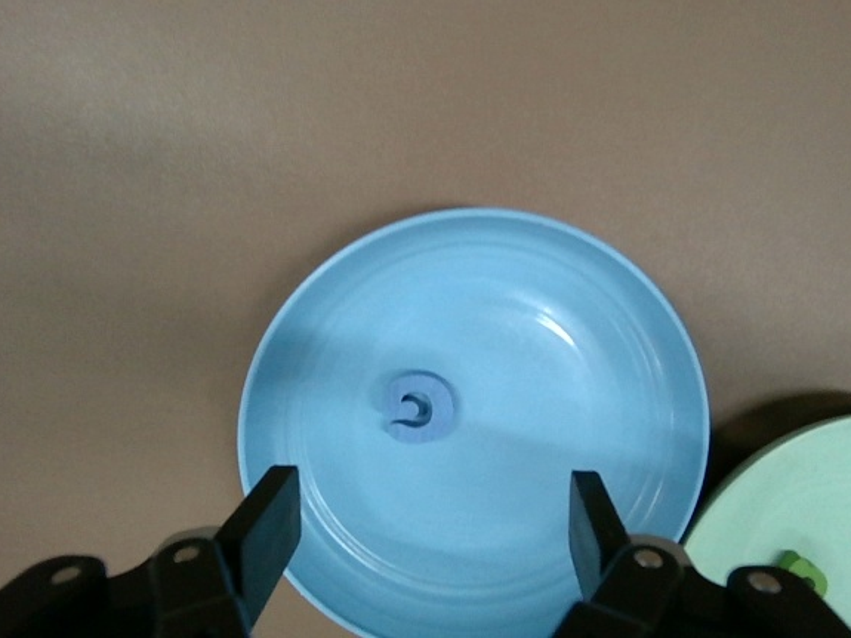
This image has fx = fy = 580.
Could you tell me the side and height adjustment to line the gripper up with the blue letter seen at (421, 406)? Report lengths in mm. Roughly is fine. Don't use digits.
Left twelve millimetres / up three millimetres
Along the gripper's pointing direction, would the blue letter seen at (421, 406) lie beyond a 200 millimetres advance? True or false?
False
